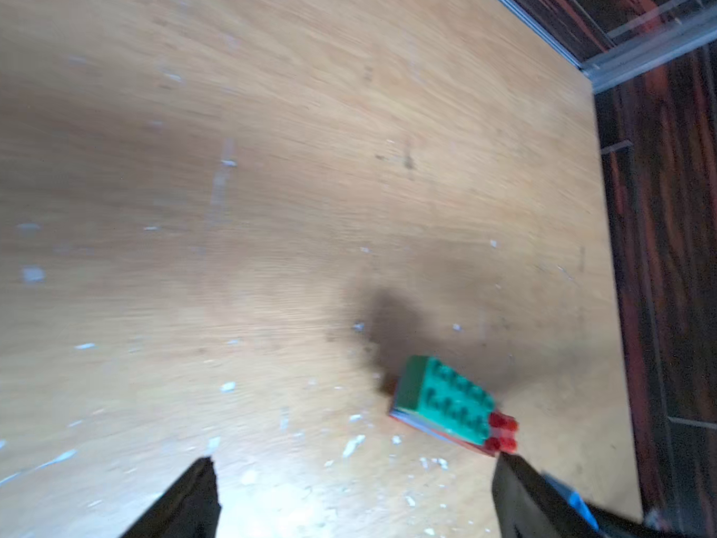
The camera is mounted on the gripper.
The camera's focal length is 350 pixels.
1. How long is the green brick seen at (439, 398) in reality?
64 millimetres
